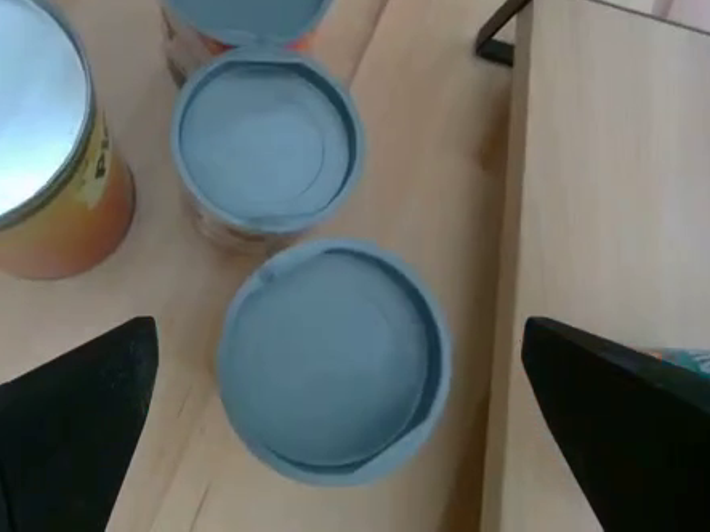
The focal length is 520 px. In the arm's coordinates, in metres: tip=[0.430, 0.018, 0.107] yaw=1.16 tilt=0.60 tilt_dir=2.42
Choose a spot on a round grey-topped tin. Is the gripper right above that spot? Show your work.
Round grey-topped tin: at (332, 353)
Going straight down, the gripper lands at: (311, 340)
Offset right in the image ≈ 0.007 m
Offset up in the image ≈ -0.004 m
Image right, in the arm's axes = (cos(yaw), sin(yaw)) = (cos(1.16), sin(1.16)) = (0.399, 0.917)
Image up, in the arm's axes = (-sin(yaw), cos(yaw)) = (-0.917, 0.399)
Move = offset right × image right + offset up × image up = 0.007 × (0.399, 0.917) + (-0.004) × (-0.917, 0.399) = (0.006, 0.005) m
New position = tip + move = (0.430, 0.018) + (0.006, 0.005) = (0.436, 0.023) m
Distance to move = √(0.006² + 0.005²) = 0.008 m
Lined up (within 0.02 m)? 0.008 < 0.02, so yes
